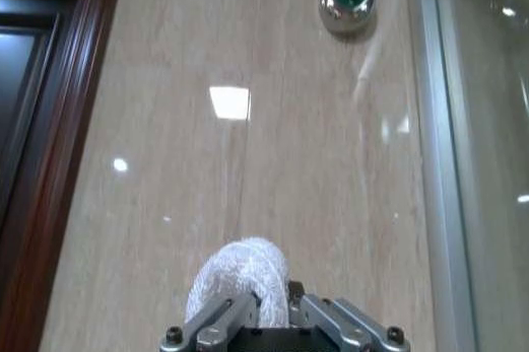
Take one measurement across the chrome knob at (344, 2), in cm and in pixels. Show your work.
Actual size ≈ 8.4 cm
Edges: (319, 2), (374, 2)
Size in pixels = 374 - 319 = 55 px
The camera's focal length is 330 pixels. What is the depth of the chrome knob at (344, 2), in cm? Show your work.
Distance from the camera = focal length * actual size / size in pixels = 330 * 8.4 / 55 = 50.4 cm
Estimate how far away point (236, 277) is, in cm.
18.4
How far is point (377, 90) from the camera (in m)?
0.494
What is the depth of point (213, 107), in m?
0.493
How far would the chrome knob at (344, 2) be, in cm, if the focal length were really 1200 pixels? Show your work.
Distance from the camera = focal length * actual size / size in pixels = 1200 * 8.4 / 55 = 183.3 cm
